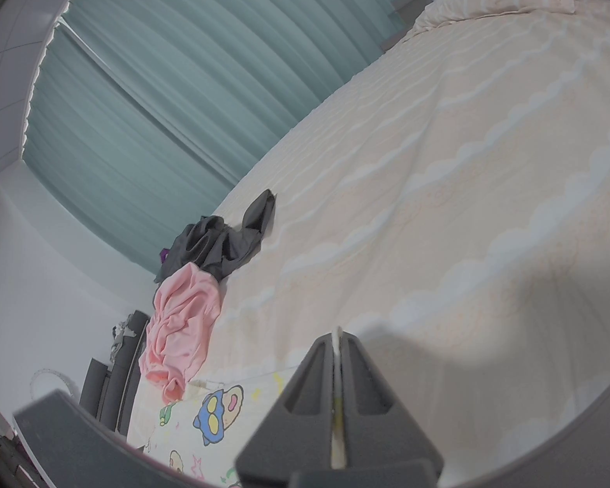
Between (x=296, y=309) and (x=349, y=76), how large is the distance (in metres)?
1.444

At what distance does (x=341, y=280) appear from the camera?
138mm

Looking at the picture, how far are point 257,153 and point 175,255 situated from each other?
43.47 inches

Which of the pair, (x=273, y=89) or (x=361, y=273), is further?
(x=273, y=89)

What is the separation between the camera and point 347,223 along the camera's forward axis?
0.167 meters

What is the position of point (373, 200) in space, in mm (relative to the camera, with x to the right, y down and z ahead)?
(56, -35, 157)

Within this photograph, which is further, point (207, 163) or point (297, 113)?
point (207, 163)

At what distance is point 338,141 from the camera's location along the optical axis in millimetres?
310

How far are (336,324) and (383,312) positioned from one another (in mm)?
33

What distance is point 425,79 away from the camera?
8.48 inches

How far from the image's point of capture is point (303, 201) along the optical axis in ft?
0.870

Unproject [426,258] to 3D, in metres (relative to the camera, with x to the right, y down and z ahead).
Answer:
(0.066, 0.008, 0.098)

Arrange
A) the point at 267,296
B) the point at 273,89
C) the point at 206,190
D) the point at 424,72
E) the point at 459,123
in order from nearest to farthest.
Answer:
1. the point at 459,123
2. the point at 267,296
3. the point at 424,72
4. the point at 273,89
5. the point at 206,190

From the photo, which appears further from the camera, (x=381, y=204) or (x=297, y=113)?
(x=297, y=113)

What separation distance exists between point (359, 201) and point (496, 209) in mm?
111

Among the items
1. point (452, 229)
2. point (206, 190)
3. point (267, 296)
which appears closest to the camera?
point (452, 229)

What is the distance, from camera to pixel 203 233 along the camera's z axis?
15.26 inches

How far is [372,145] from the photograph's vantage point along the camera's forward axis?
21.3 cm

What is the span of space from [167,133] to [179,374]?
155.9cm

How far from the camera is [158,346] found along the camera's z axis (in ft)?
0.891

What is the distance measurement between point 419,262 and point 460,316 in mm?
37

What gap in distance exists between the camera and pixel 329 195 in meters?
0.218

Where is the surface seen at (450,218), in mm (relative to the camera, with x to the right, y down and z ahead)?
(83, -14, 97)
